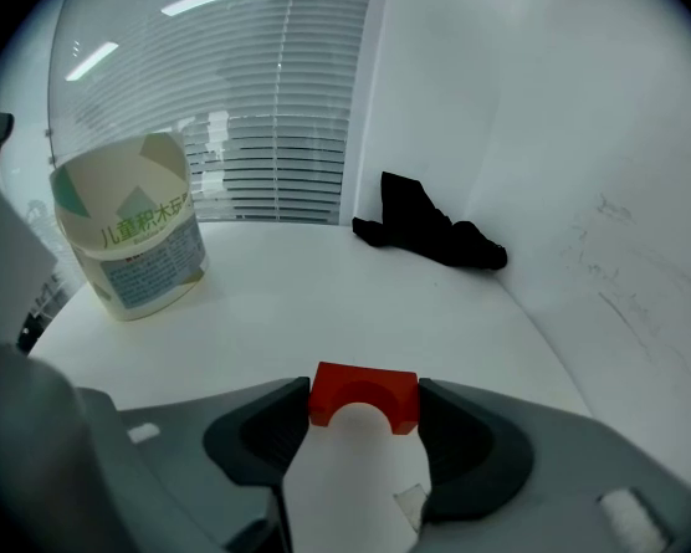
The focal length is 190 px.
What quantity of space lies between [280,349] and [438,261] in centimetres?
31.1

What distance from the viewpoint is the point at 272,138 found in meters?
0.36

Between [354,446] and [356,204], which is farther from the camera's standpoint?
[356,204]

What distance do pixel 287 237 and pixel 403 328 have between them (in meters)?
0.28

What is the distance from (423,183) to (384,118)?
0.15 metres

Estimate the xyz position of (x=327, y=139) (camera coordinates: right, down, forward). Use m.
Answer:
(-0.044, -0.299, 0.364)

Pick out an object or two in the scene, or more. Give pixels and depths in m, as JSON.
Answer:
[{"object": "red block", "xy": [363, 389], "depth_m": 0.091}]

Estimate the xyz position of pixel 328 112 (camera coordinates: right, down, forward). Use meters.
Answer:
(-0.043, -0.347, 0.329)

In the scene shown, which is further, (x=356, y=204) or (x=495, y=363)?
(x=356, y=204)

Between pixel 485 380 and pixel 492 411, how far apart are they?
0.15m

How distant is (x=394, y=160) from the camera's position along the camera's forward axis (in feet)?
1.13

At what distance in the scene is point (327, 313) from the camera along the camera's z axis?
0.21 m

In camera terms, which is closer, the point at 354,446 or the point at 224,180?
the point at 354,446

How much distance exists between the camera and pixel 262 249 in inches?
12.49

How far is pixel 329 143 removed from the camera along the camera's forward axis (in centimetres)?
36.8

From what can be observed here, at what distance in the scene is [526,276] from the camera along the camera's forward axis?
0.783ft

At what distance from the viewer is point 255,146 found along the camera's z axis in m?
0.36

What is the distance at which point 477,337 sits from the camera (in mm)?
191
